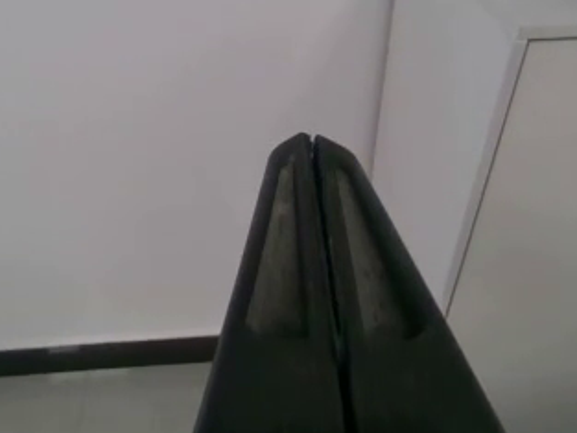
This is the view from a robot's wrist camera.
I'd like the distance from the camera to the spot at (205,284). I need it in millimeters.
Along the camera's viewing axis, the spot at (205,284) is 1053 millimeters out.

camera to the spot at (295,80) distance pls
I need it in millimeters.
The spot at (295,80) has a depth from the camera of 775 millimeters.

i need the depth for the spot at (522,352)
I need it in millimeters.
Looking through the camera, the spot at (522,352) is about 753 millimeters away.

please estimate depth for the spot at (13,308)
I need it in millimeters.
The z-distance from the camera to the spot at (13,308) is 1034 millimeters.

Guess how far the spot at (166,65) is from the lens. I need it in millimeters.
The scene depth at the spot at (166,65) is 733 millimeters.

Tell me the distance from the camera to the spot at (389,58). I need it in millimeters.
Seen from the camera, the spot at (389,58) lies at a depth of 753 millimeters.

